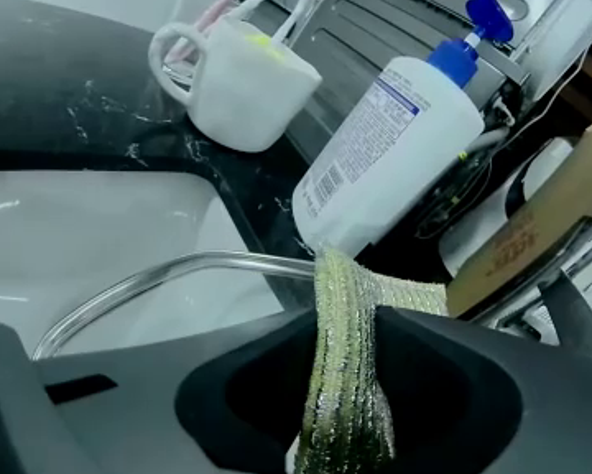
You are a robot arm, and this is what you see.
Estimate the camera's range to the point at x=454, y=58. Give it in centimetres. about 10.0 centimetres
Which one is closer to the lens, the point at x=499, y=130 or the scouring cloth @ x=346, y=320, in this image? the scouring cloth @ x=346, y=320
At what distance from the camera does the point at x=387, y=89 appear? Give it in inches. about 4.8 inches
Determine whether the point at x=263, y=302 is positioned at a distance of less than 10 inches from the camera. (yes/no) yes
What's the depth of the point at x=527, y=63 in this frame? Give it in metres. about 0.247 metres
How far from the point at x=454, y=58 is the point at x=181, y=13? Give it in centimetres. about 27.8 centimetres
